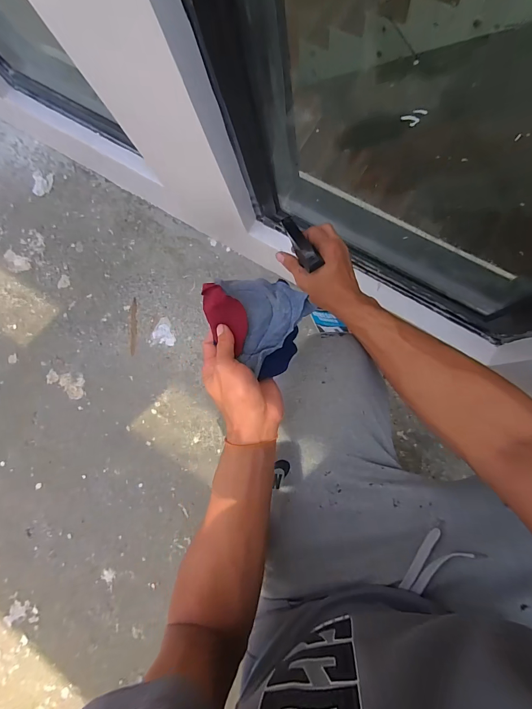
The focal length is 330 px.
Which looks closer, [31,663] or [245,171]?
[245,171]

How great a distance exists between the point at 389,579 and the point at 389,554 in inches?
0.96

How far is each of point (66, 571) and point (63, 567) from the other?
13 millimetres

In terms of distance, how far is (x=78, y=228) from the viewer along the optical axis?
0.876 meters

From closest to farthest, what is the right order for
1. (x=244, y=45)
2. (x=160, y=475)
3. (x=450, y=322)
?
(x=244, y=45) < (x=450, y=322) < (x=160, y=475)

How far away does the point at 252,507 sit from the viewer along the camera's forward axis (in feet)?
1.063

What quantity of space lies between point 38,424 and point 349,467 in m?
0.817

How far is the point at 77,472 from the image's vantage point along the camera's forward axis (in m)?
0.811

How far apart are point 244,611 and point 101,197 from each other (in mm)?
969

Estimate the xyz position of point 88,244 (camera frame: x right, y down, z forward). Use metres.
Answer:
(-0.470, -0.292, 0.867)

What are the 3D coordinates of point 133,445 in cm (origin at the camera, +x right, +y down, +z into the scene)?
(-32.4, 22.3, 80.1)

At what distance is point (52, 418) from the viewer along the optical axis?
835mm

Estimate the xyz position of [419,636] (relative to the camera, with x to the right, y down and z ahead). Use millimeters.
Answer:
(120, 219, 255)

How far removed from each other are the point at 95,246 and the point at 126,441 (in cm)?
51.2

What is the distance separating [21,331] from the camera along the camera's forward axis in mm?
870

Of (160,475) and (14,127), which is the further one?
(14,127)

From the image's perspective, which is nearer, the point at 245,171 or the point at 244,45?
the point at 244,45

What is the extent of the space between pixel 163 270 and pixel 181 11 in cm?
57.5

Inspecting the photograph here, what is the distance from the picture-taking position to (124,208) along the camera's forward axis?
2.831 ft

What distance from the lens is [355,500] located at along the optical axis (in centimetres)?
38.3

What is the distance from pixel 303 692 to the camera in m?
0.209

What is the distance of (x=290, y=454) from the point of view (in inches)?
15.16

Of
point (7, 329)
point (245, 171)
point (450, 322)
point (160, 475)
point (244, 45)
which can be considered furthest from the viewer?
point (7, 329)
